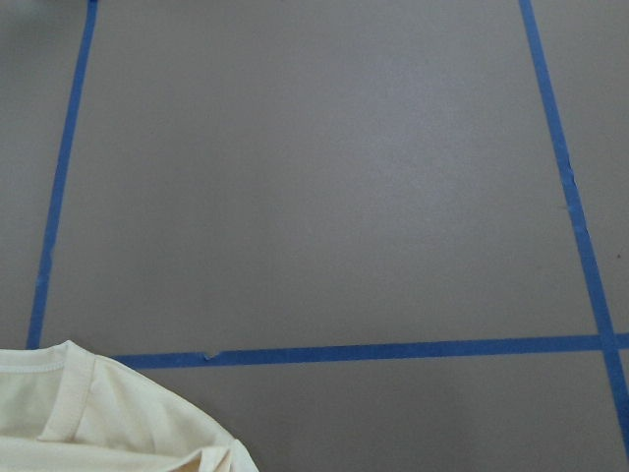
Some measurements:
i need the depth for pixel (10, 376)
30.6 cm
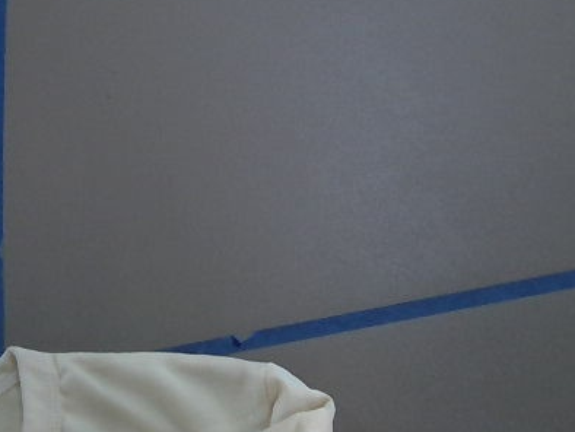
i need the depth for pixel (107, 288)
37.0 cm
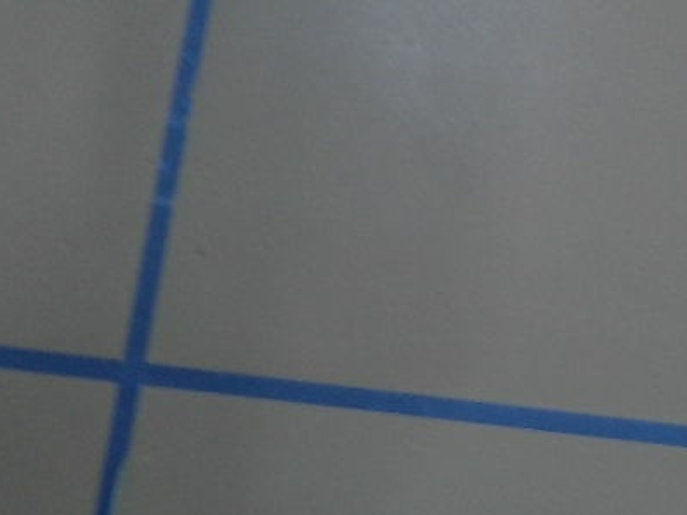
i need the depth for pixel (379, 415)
36.1 cm
